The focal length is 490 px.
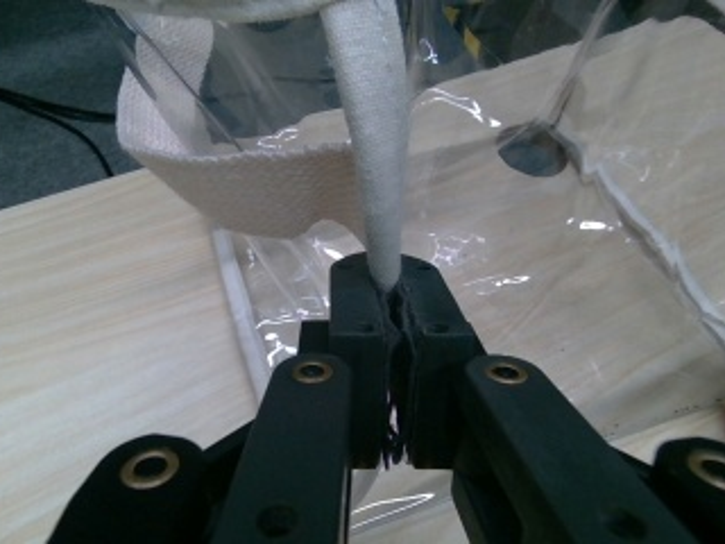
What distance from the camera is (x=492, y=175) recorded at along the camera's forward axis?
1.067ft

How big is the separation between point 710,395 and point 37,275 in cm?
35.8

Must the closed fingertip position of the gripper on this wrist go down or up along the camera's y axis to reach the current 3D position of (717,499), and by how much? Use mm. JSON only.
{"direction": "down", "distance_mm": 17}

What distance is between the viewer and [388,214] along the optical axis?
9.6 cm

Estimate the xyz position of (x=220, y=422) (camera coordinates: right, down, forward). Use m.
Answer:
(-0.067, 0.071, 0.227)

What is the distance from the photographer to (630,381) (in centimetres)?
25.6

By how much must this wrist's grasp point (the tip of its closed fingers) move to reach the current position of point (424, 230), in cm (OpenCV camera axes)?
(3.3, -3.3, 18.3)

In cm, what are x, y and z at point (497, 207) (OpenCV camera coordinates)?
(8.3, -4.0, 31.1)

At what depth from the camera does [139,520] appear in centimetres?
5.1

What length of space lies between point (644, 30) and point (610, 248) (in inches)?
9.79

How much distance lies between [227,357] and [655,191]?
289 millimetres

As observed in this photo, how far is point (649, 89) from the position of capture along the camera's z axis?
1.270 ft

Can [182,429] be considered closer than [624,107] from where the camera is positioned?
Yes

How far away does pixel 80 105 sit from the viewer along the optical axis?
123.8 cm

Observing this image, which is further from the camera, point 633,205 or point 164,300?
point 633,205

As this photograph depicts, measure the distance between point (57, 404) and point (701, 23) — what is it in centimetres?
56.4

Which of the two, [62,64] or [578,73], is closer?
[578,73]

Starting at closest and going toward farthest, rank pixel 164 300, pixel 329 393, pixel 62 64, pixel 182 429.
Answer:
pixel 329 393, pixel 182 429, pixel 164 300, pixel 62 64

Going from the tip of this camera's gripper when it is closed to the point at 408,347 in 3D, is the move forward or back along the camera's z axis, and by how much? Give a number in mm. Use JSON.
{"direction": "back", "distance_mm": 28}

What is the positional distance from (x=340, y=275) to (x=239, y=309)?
168 mm

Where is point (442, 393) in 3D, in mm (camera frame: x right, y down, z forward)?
(13, 20, 82)

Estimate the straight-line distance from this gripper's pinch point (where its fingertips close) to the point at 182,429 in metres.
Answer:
0.155

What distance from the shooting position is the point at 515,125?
353 millimetres

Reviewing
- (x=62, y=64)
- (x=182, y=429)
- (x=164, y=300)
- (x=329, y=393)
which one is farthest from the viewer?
(x=62, y=64)

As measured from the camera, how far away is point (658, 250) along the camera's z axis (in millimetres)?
303

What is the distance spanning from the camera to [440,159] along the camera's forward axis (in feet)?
1.079

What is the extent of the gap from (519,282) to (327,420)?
23.9 cm
